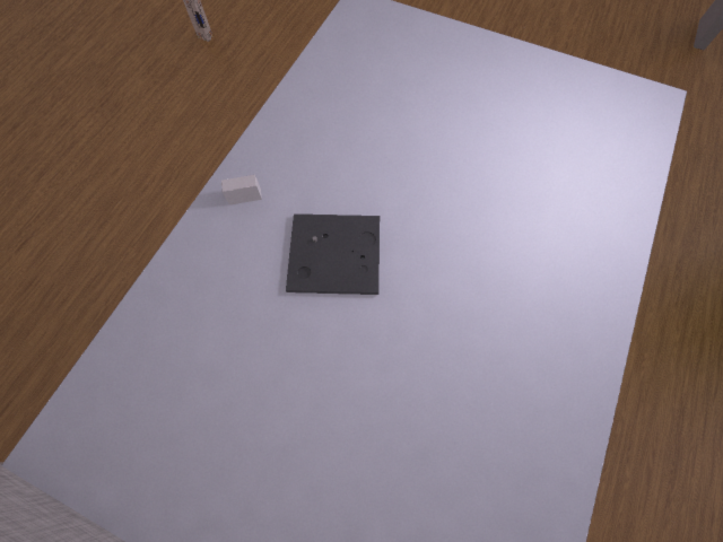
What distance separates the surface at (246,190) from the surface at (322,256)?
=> 20.2 centimetres
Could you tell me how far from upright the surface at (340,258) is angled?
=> 90°
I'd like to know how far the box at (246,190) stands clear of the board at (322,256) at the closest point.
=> 8.0 centimetres
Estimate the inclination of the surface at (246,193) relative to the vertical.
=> 1°
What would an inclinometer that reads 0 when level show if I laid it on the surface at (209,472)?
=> 0°
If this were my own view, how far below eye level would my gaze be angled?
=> 67°
